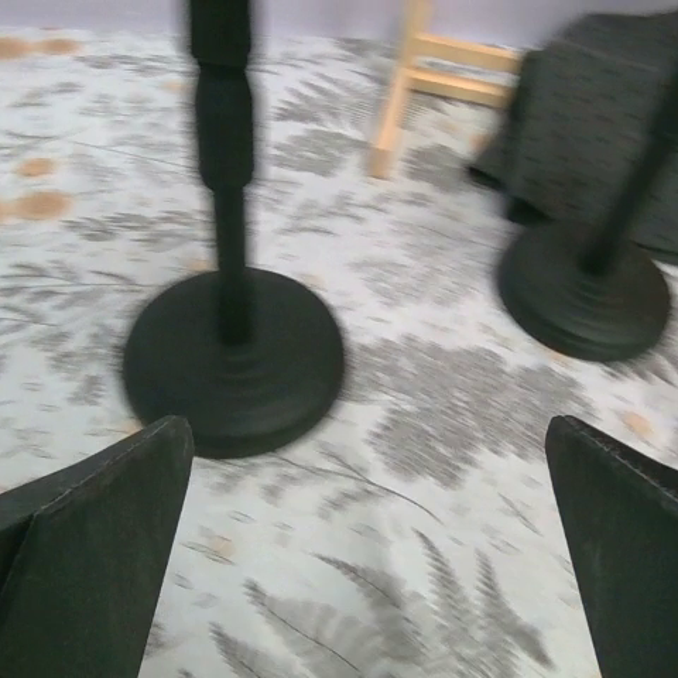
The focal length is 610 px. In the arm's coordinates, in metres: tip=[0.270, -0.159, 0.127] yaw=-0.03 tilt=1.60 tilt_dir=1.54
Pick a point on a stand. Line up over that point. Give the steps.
Stand: pixel (235, 346)
Spot straight below the gripper: (330, 592)
Gap right in the image ≈ -0.052 m
Gap up in the image ≈ 0.102 m
Image right, in the arm's axes = (cos(yaw), sin(yaw)) = (cos(-0.03), sin(-0.03)) = (1.000, -0.030)
Image up, in the arm's axes = (-sin(yaw), cos(yaw)) = (0.030, 1.000)
Move = gap right * image right + gap up * image up = -0.052 * (1.000, -0.030) + 0.102 * (0.030, 1.000) = (-0.049, 0.104) m
New position = tip + move = (0.270, -0.159) + (-0.049, 0.104) = (0.221, -0.055) m
Distance to move = sqrt((-0.049)^2 + 0.104^2) = 0.115 m
Lined up before the move (within 0.02 m)? 0.115 >= 0.02, so no
